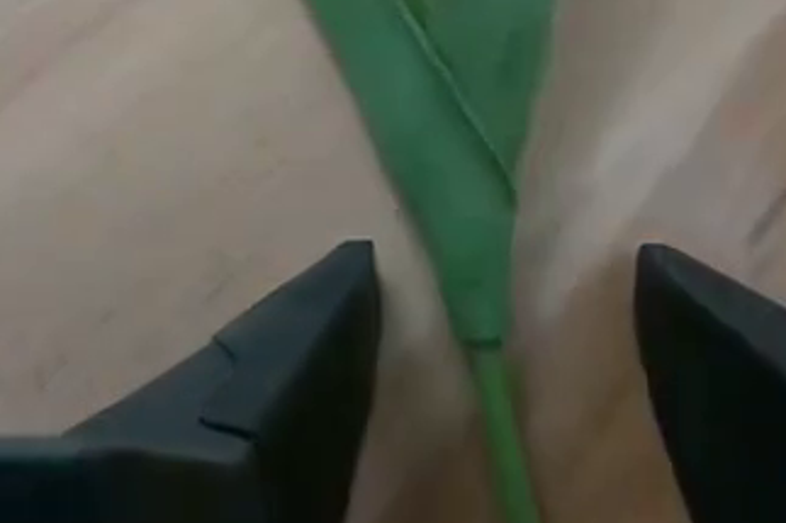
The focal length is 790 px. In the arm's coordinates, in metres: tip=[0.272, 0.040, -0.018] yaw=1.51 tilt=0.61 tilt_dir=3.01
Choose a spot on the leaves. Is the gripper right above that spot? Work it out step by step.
Leaves: pixel (436, 69)
Where the gripper would land: (515, 285)
Gap right in the image ≈ -0.012 m
Gap up in the image ≈ 0.026 m
Image right, in the arm's axes = (cos(yaw), sin(yaw)) = (cos(1.51), sin(1.51)) = (0.061, 0.998)
Image up, in the arm's axes = (-sin(yaw), cos(yaw)) = (-0.998, 0.061)
Move = gap right × image right + gap up × image up = -0.012 × (0.061, 0.998) + 0.026 × (-0.998, 0.061) = (-0.027, -0.010) m
Goal = tip + move = (0.272, 0.040) + (-0.027, -0.010) = (0.245, 0.030) m
Distance to move = √((-0.027)² + (-0.010)²) = 0.029 m
Lined up (within 0.02 m)? 0.029 ≥ 0.02, so no
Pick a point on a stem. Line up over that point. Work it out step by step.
Stem: pixel (507, 419)
Where the gripper would land: (515, 285)
Gap right in the image ≈ -0.003 m
Gap up in the image ≈ -0.017 m
Image right, in the arm's axes = (cos(yaw), sin(yaw)) = (cos(1.51), sin(1.51)) = (0.061, 0.998)
Image up, in the arm's axes = (-sin(yaw), cos(yaw)) = (-0.998, 0.061)
Move = gap right × image right + gap up × image up = -0.003 × (0.061, 0.998) + (-0.017) × (-0.998, 0.061) = (0.017, -0.004) m
Goal = tip + move = (0.272, 0.040) + (0.017, -0.004) = (0.289, 0.036) m
Distance to move = √(0.017² + (-0.004)²) = 0.017 m
Lined up already (within 0.02 m)? 0.017 < 0.02, so yes
